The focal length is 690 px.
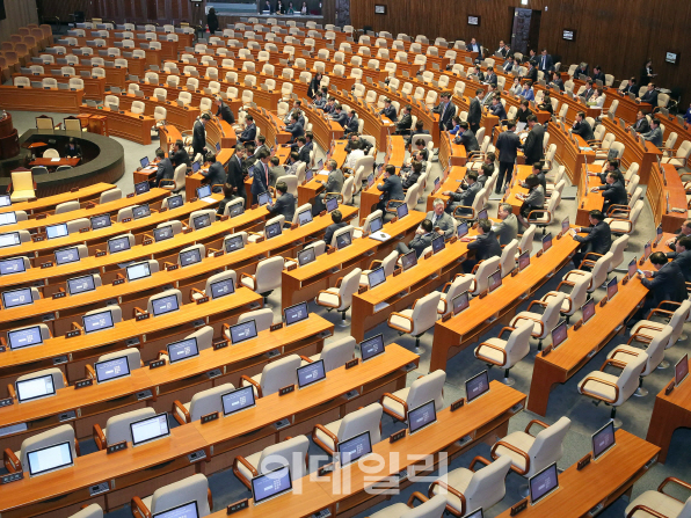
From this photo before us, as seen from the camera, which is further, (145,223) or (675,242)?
(145,223)

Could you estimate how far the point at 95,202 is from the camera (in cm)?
1419

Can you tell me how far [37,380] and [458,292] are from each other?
5132 millimetres

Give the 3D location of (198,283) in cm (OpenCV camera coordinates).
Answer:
(-216, 36, 1014)

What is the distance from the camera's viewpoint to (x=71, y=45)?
25811mm

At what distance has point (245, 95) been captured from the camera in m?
21.2

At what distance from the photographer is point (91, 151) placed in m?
18.1

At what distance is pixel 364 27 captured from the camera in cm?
2860

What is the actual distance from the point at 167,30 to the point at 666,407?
25.3 metres

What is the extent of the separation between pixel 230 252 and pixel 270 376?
3.74m

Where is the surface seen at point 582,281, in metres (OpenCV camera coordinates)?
(3.06, 0.28, 8.83)

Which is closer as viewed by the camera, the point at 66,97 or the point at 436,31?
the point at 66,97

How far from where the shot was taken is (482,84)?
20297 mm

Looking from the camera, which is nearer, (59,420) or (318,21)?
(59,420)

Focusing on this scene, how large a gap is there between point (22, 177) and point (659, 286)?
12.6 metres

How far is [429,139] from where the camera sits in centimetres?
1595

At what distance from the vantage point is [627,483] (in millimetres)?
6298

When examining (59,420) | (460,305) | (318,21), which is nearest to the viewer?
(59,420)

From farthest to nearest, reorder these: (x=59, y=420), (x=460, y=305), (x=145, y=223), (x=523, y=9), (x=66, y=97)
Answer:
1. (x=523, y=9)
2. (x=66, y=97)
3. (x=145, y=223)
4. (x=460, y=305)
5. (x=59, y=420)

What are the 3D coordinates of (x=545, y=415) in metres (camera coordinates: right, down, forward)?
(2.30, 1.80, 7.88)

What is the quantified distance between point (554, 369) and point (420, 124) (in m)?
9.14

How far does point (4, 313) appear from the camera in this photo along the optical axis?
28.7 feet

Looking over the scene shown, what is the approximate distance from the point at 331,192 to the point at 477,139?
475 cm
